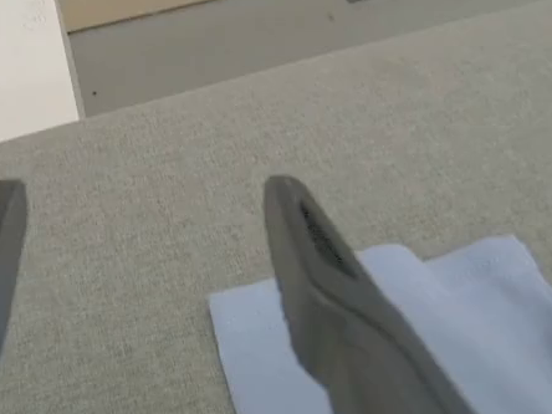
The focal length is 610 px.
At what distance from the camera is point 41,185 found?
29.2 cm

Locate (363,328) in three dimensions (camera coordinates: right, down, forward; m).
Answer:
(0.010, 0.015, 0.081)

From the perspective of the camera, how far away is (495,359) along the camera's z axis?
10.21 inches

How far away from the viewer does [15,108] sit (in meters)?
0.578

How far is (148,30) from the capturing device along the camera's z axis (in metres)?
0.851

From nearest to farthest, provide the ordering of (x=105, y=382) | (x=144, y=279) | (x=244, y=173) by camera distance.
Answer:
(x=105, y=382) → (x=144, y=279) → (x=244, y=173)

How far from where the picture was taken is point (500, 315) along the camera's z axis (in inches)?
10.58

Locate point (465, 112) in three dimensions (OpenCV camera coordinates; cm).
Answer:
(9.3, -4.9, 33.5)

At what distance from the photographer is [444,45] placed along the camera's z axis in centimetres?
37.3

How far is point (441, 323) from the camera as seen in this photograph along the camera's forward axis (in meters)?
0.264

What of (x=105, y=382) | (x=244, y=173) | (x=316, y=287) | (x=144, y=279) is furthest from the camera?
(x=244, y=173)

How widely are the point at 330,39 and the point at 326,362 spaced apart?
811mm

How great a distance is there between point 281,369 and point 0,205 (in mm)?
175

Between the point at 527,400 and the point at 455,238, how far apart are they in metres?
0.069

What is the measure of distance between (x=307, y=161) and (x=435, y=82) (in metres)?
0.092

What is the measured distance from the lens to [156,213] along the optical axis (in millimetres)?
287

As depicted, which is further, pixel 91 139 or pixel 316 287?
pixel 91 139

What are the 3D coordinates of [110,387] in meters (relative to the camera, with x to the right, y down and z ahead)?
(-0.066, 0.072, 0.240)

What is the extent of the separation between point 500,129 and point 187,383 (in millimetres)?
197

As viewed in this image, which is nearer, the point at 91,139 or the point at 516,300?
the point at 516,300

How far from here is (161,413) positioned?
0.237 meters

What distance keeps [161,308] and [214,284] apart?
0.084 feet

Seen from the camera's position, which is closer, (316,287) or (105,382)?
(316,287)
